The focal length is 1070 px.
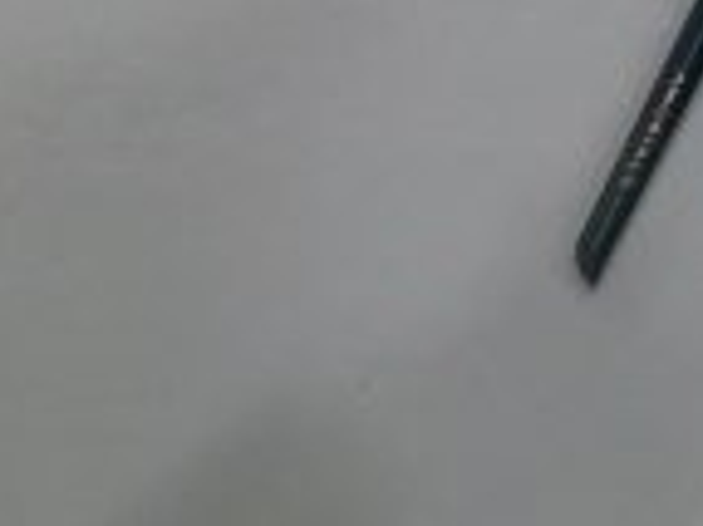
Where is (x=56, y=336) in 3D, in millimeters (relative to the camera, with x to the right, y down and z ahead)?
(-43, 11, 153)

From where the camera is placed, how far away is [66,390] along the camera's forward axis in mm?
150

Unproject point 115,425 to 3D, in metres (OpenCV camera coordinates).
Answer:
(-0.033, 0.023, 0.148)

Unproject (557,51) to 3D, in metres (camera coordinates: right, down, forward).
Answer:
(0.034, -0.035, 0.178)

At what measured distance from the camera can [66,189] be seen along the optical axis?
0.536 ft

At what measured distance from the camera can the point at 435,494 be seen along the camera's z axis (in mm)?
146

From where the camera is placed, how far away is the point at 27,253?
0.519 feet

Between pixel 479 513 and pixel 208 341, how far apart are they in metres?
0.045

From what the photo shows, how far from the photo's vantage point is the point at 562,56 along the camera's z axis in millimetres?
178

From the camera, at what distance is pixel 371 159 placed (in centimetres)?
16.8

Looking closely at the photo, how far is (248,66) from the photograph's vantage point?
0.175 metres

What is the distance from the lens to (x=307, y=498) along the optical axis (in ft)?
0.475

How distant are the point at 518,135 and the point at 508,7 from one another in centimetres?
2.6

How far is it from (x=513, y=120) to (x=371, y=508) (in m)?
0.067

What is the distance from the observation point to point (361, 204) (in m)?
0.165

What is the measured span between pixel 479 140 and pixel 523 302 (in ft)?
0.093

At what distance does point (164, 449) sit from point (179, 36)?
7.0 centimetres
